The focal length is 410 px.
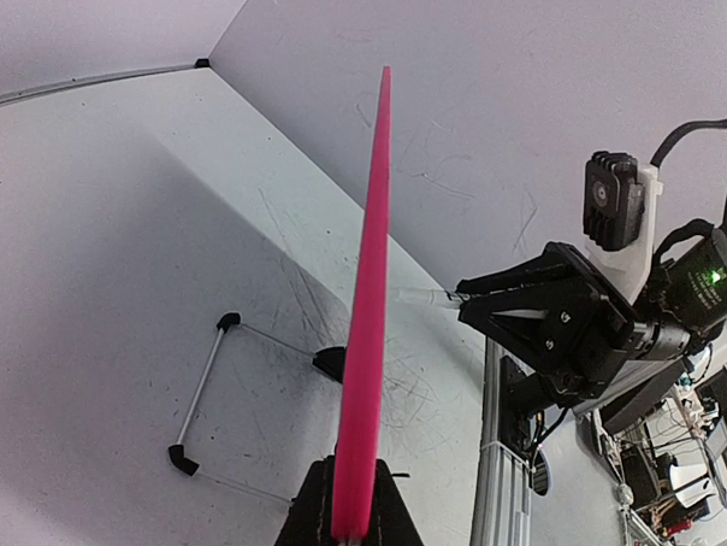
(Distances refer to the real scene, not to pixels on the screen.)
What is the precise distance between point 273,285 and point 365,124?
1.188 ft

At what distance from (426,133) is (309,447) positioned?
51.4cm

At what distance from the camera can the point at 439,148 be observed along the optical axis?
2.134 ft

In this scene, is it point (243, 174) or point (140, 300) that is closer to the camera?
point (140, 300)

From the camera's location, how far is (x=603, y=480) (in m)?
0.697

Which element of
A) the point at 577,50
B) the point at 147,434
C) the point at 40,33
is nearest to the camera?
the point at 147,434

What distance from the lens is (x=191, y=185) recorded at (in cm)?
43.8

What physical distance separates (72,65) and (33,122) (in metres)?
0.136

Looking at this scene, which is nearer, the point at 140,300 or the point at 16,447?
the point at 16,447

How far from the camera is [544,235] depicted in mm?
662

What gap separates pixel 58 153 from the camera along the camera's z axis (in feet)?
1.054

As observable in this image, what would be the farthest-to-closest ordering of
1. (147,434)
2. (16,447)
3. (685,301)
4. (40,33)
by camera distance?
(40,33), (147,434), (685,301), (16,447)

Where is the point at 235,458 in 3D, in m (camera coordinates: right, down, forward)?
(-0.099, 0.145, 0.287)

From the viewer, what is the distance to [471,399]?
1.875 ft

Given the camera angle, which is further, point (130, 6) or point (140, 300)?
point (130, 6)

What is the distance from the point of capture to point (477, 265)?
0.719m

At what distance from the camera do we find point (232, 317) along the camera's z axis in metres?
0.371

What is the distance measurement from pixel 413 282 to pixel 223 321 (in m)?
0.374

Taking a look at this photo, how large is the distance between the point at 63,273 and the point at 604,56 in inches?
29.48

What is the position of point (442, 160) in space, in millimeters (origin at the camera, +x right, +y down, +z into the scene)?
(132, -186, 659)

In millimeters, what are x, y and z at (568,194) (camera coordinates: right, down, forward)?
(345, -129, 622)

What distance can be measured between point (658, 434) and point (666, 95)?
3154 mm

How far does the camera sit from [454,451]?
1.550ft
